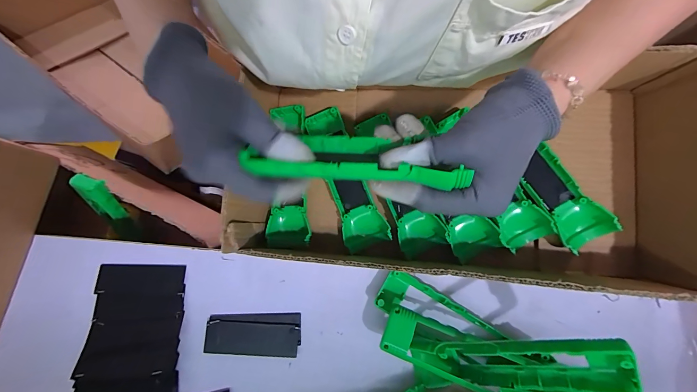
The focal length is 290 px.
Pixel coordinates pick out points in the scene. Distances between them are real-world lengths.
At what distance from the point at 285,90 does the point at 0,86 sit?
56.85 inches

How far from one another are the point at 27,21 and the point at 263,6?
632 millimetres

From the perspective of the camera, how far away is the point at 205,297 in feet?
0.99

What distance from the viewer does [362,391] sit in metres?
0.29

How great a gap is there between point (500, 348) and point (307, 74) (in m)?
0.25

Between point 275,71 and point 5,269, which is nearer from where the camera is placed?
point 275,71

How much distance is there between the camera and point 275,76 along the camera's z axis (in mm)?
227

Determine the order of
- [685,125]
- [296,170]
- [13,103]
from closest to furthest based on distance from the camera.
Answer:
[296,170] < [685,125] < [13,103]

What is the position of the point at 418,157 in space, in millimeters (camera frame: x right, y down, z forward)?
(47, -26, 198)

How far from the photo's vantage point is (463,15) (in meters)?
0.17

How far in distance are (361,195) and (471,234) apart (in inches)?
5.15

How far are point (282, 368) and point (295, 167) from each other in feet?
0.68

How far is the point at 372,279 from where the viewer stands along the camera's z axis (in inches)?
11.94

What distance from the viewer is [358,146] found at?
0.23m

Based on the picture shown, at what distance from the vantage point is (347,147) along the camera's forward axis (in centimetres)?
23.2

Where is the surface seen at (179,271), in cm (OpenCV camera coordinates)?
(-17.5, 7.8, 30.6)

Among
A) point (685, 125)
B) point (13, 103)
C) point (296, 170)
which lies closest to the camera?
point (296, 170)

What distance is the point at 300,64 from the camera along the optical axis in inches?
8.29

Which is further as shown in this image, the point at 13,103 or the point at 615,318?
the point at 13,103

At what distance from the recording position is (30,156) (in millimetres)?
300

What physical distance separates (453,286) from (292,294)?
0.543 feet

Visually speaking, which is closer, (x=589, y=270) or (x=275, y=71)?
(x=275, y=71)

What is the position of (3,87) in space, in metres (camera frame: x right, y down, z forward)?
(-1.291, -0.405, 1.103)
